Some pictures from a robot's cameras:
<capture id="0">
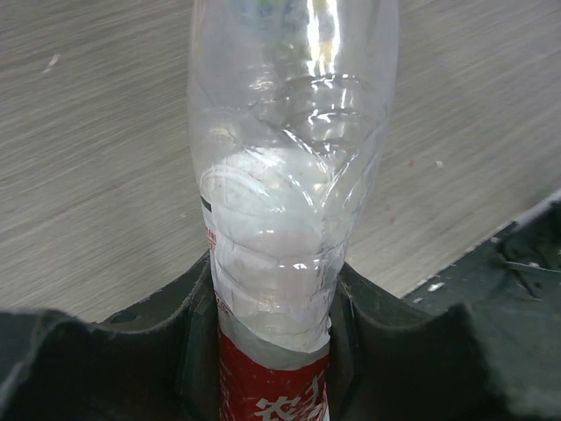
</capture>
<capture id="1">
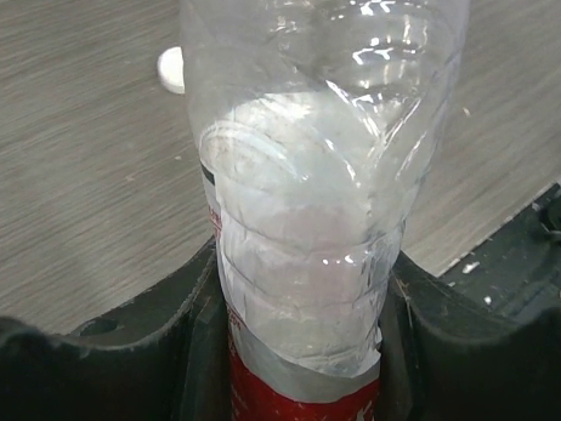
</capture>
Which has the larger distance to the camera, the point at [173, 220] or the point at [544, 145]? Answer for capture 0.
The point at [544, 145].
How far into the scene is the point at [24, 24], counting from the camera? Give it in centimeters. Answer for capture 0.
34.2 centimeters.
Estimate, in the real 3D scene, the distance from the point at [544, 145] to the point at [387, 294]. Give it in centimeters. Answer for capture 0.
45.5 centimeters.
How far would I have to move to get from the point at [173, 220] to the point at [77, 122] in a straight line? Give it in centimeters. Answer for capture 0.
13.3 centimeters.
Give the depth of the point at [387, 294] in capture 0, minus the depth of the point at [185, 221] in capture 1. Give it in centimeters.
-23.0 centimeters.
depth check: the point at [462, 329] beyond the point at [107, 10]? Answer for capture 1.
No.
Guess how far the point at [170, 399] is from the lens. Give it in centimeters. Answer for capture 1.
7.1 centimeters.
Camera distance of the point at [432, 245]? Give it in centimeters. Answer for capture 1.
36.5 centimeters.
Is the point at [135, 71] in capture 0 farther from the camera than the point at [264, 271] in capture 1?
Yes.
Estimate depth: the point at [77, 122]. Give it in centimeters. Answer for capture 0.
32.8 centimeters.
